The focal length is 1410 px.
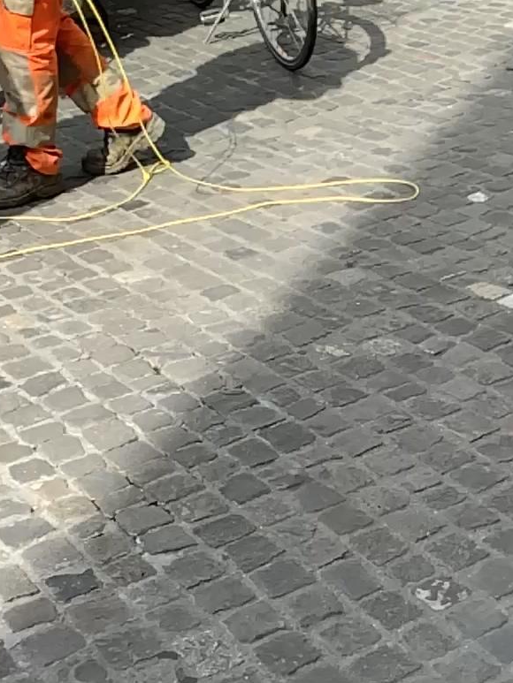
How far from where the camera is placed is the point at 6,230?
4220 mm

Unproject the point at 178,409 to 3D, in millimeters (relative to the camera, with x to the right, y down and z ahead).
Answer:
(-169, 148, 3081)

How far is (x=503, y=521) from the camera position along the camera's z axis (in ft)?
8.53

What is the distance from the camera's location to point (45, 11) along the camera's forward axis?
430 cm

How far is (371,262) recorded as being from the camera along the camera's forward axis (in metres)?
3.77

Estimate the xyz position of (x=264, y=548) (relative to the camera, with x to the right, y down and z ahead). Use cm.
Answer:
(2, 38, 257)

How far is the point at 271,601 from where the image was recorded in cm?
241

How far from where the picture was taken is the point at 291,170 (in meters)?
4.52

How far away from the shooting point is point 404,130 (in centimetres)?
482

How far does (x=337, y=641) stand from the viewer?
231cm

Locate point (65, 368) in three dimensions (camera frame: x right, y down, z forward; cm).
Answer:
(-44, 7, 331)

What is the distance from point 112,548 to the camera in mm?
2591
